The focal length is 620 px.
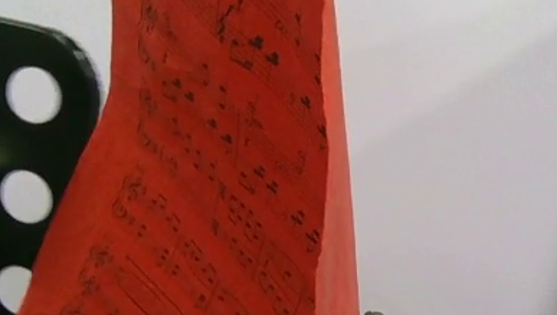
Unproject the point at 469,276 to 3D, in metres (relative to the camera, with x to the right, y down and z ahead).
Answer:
(0.228, 0.141, 0.710)

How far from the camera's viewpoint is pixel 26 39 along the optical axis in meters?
0.278

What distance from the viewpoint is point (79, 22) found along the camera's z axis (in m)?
0.710

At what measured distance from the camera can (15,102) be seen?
0.282 metres

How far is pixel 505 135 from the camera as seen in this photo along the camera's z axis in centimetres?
68.7

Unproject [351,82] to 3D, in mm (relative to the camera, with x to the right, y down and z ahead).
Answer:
(83, -82, 697)

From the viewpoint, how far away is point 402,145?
69.9 cm

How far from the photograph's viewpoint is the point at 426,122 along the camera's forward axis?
0.694 meters

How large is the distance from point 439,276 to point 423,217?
0.247ft

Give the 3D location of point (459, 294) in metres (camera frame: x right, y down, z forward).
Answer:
(0.217, 0.163, 0.713)

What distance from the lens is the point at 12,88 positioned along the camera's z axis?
0.281 meters

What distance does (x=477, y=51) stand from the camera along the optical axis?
2.231 ft

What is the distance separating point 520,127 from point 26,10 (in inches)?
21.35

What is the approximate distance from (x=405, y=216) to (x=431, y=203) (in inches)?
1.32

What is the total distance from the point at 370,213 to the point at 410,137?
0.099 meters

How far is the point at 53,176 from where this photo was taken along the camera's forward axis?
0.923ft

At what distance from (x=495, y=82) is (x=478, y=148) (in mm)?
76
